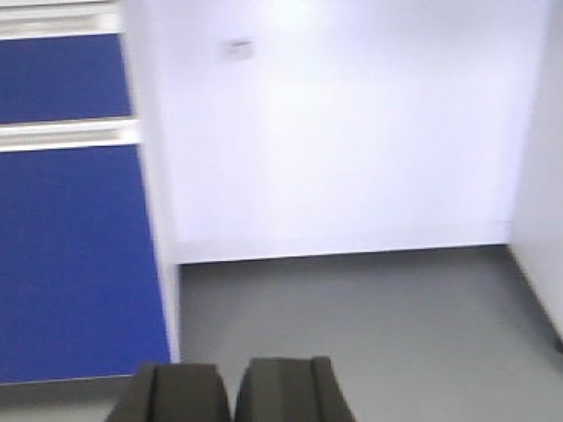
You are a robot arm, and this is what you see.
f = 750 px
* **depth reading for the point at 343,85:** 4 ft.
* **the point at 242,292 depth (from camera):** 5 ft.
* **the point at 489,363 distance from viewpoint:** 4 ft.
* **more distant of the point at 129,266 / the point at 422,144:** The point at 422,144.
